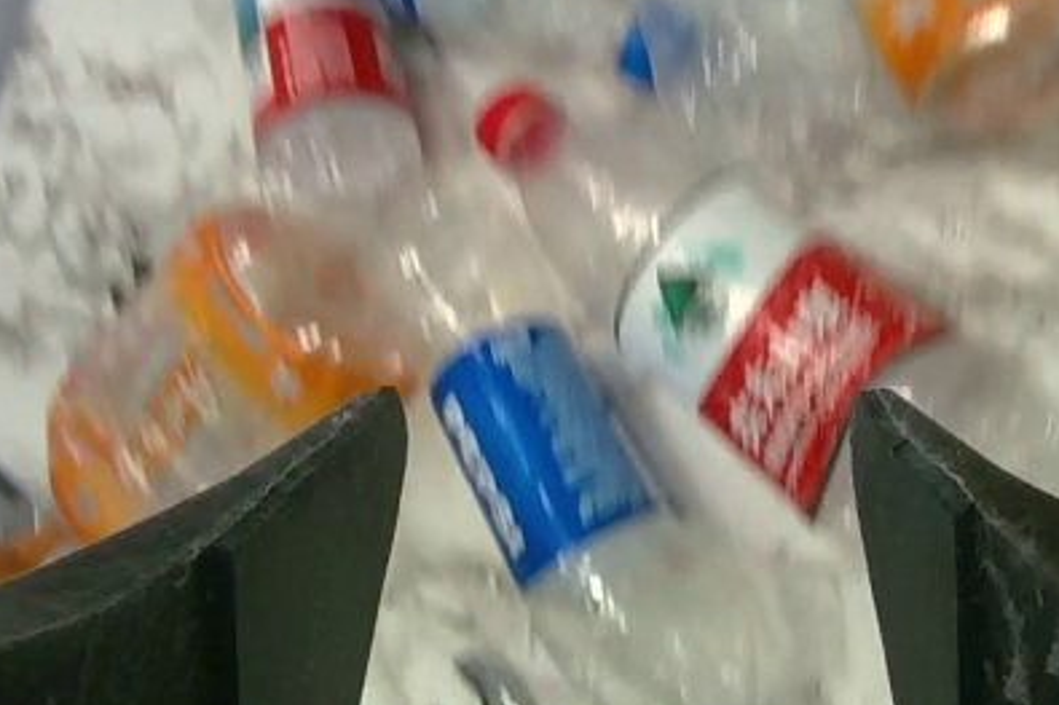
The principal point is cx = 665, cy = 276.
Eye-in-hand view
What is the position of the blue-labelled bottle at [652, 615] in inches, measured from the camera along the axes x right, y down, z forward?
(-0.2, 4.5, 14.0)
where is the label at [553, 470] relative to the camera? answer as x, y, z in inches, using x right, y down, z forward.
(-1.3, 2.3, 12.6)
